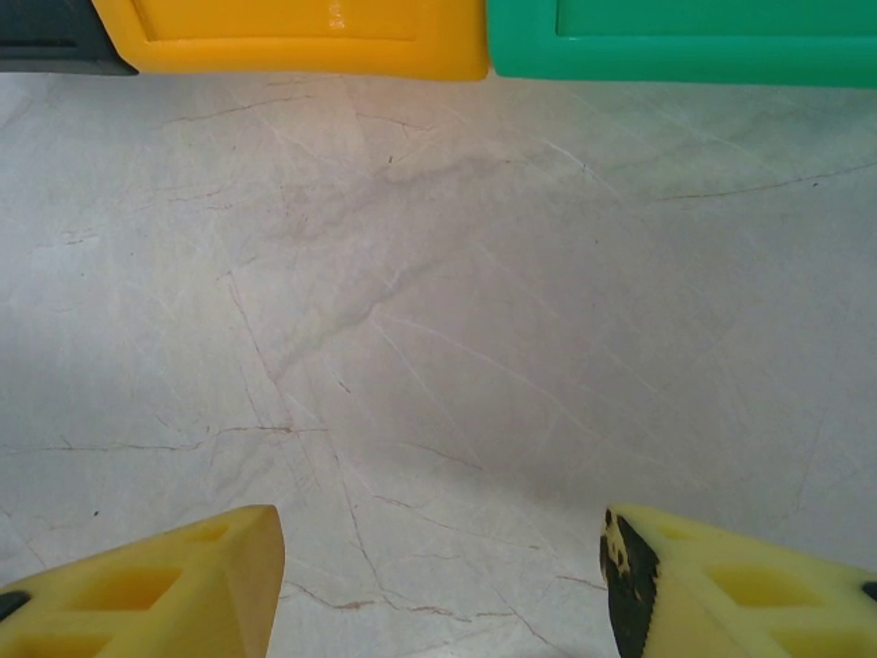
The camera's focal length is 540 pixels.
The gripper is lined up with the orange bin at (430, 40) once it moves 2 millimeters to the left and 78 millimeters up.
In the gripper's forward direction, the gap from the tips to the orange bin measures 73 millimeters.
